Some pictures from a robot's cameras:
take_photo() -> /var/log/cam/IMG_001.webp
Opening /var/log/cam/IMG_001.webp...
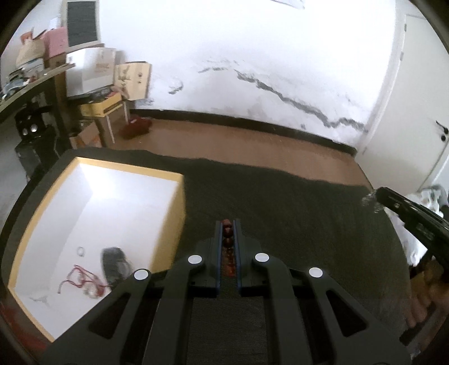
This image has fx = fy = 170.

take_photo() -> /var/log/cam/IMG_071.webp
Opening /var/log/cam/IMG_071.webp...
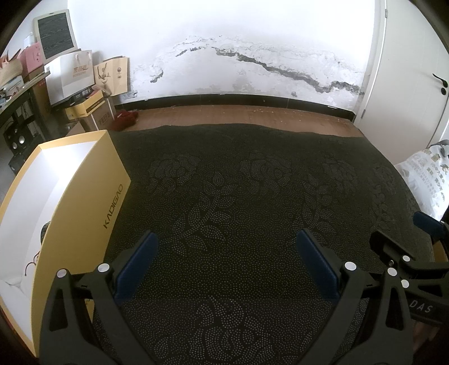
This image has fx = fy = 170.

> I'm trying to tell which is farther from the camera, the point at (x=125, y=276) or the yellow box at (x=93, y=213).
The yellow box at (x=93, y=213).
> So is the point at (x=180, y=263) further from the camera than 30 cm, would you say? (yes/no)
No.
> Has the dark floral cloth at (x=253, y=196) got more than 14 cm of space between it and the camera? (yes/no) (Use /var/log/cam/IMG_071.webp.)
Yes.
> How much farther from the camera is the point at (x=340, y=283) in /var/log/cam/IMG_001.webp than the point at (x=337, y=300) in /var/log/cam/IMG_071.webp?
20 cm.
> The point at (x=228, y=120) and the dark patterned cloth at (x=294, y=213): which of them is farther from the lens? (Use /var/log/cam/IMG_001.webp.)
The point at (x=228, y=120).
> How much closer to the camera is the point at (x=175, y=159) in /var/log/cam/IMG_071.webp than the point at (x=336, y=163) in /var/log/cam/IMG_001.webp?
111 cm.
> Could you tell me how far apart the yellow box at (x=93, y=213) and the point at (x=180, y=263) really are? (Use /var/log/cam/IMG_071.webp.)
Around 13 cm.
